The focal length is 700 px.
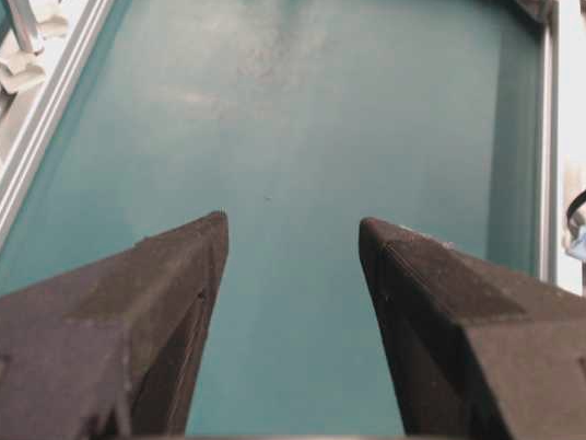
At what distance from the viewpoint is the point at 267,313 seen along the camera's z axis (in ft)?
1.013

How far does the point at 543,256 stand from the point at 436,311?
0.255 m

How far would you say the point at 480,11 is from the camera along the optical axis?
40.8cm

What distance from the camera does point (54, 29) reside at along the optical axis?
0.333 m

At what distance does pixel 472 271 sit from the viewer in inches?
3.85

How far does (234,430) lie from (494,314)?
223mm

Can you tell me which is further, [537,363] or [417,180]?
[417,180]

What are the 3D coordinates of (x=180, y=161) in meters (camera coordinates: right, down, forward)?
(-0.055, -0.029, 0.341)

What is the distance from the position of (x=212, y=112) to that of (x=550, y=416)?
310 millimetres

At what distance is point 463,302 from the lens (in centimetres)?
8.5

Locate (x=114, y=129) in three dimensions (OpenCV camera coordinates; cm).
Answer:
(-9.0, -4.5, 34.7)

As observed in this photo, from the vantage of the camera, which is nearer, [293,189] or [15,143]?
[15,143]

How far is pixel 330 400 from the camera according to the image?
11.55 inches

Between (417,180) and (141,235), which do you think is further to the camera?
(417,180)

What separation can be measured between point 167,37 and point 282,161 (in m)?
0.100

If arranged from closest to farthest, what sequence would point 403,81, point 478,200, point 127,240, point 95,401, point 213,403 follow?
point 95,401, point 213,403, point 127,240, point 478,200, point 403,81

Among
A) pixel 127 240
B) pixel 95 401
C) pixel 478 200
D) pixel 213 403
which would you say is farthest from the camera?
pixel 478 200

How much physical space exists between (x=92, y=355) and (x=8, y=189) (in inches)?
10.23

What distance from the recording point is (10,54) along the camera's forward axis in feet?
1.060

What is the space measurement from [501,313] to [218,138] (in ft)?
0.924

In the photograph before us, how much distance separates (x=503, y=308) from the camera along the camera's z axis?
0.082 metres

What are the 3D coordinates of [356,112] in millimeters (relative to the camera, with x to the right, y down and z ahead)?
(34, -57, 365)

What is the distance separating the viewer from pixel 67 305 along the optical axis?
0.270 ft
